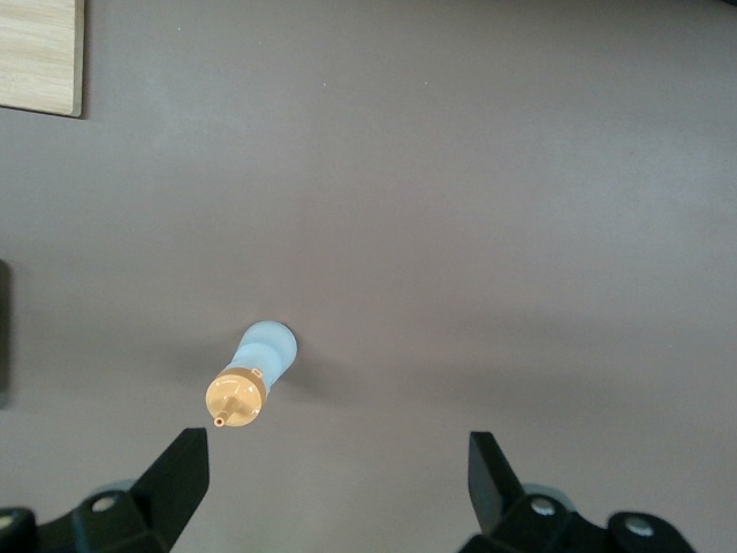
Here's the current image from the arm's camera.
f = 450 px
Please report the distance between the lens and the surface at 257,375. Give it in centimeters. Round it. Reply in plain English.
Answer:
In camera coordinates, the surface at 257,375 has a depth of 43 centimeters.
How far back from the lens is the surface at 716,527, in centimeters? Round it. Reply in plain English.
Answer:
Relative to the camera, the surface at 716,527 sits at a depth of 63 centimeters.
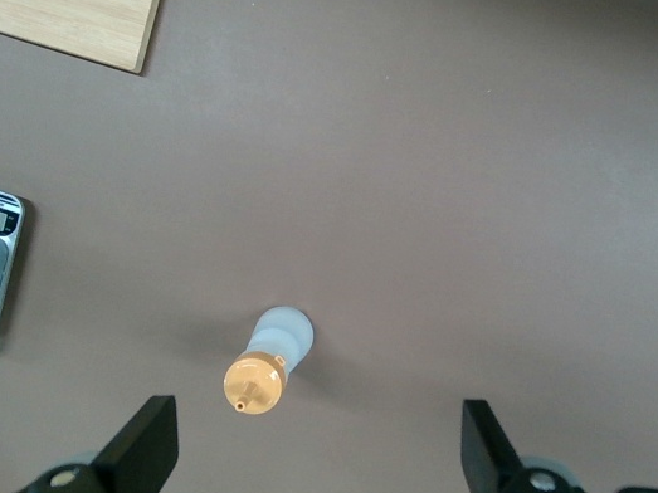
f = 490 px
Please report the distance between the lens and the surface at 495,182. Give it in centimeters. Round it. Reply in plain English.
Answer:
In camera coordinates, the surface at 495,182 has a depth of 56 centimeters.
How far back from the lens is the surface at 170,434, in centimeters? Round it. Reply in plain English.
Answer:
Relative to the camera, the surface at 170,434 sits at a depth of 15 centimeters.
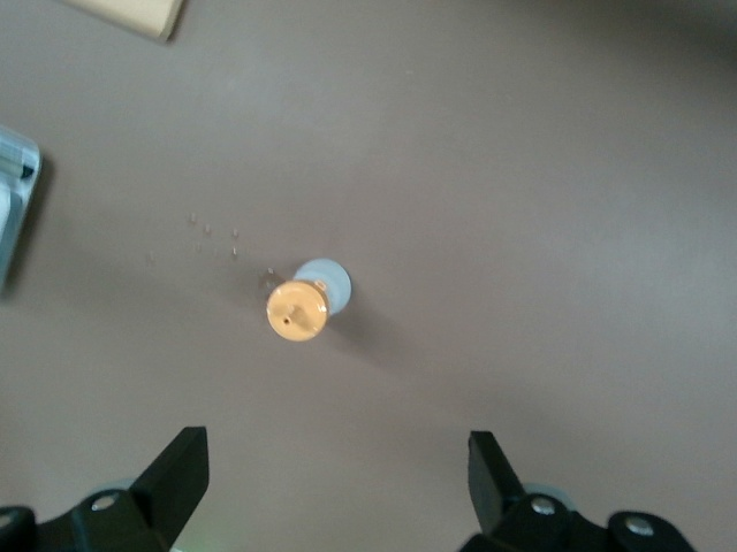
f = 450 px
Please report the distance between the lens and the surface at 236,142. Give it in centimeters. Round it. Reply in plain English.
Answer:
In camera coordinates, the surface at 236,142 has a depth of 54 centimeters.
How far back from the lens is the surface at 656,473, in centimeters? Round it. Reply in plain English.
Answer:
Relative to the camera, the surface at 656,473 sits at a depth of 55 centimeters.
